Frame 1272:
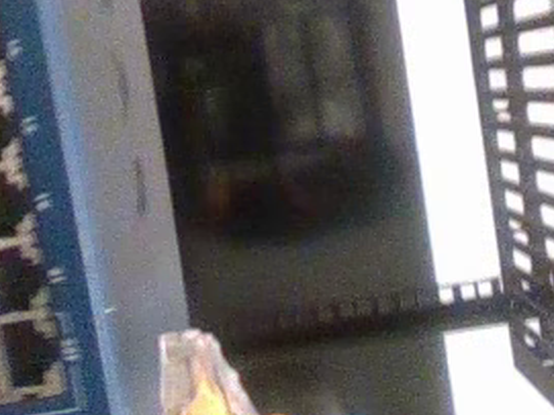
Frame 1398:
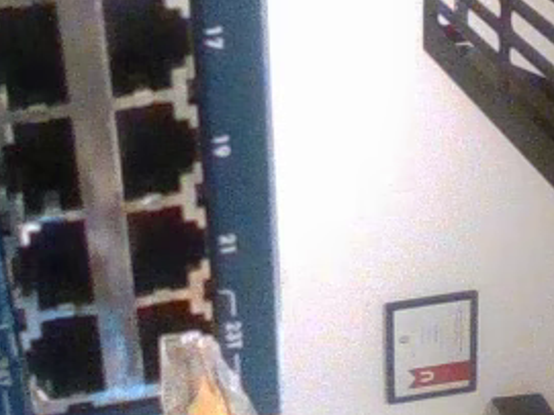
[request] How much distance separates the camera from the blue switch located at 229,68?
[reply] around 6.3 inches
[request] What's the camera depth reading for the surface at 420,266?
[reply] around 169.3 inches
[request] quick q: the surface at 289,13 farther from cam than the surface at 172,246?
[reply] yes
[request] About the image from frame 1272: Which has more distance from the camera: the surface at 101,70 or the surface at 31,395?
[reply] the surface at 101,70
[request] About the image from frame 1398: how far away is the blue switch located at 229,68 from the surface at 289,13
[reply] around 143.5 inches
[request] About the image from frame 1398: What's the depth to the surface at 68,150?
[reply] around 6.3 inches
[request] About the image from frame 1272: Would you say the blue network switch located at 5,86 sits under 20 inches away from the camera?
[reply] yes
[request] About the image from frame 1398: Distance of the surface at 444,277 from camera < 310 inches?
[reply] yes
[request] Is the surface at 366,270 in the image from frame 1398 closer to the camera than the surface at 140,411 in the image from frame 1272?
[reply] no
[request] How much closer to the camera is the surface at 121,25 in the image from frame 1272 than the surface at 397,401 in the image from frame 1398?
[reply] 167.5 inches
